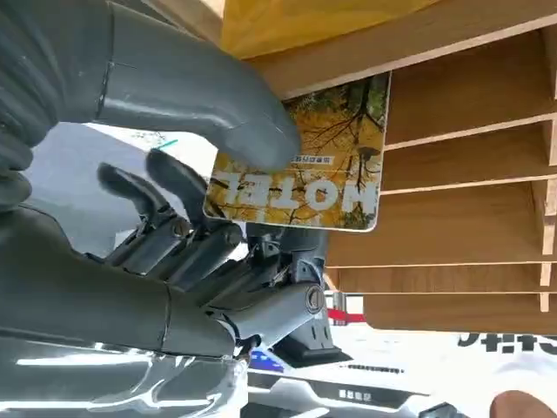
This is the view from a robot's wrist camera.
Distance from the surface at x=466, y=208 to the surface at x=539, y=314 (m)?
0.073 meters
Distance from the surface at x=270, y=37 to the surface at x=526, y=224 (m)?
0.135 meters
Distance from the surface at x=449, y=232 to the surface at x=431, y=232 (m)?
0.008 meters
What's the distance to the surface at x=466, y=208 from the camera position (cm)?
17.8 centimeters
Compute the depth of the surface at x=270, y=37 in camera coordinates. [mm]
133 millimeters
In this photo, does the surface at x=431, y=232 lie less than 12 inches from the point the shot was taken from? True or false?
true
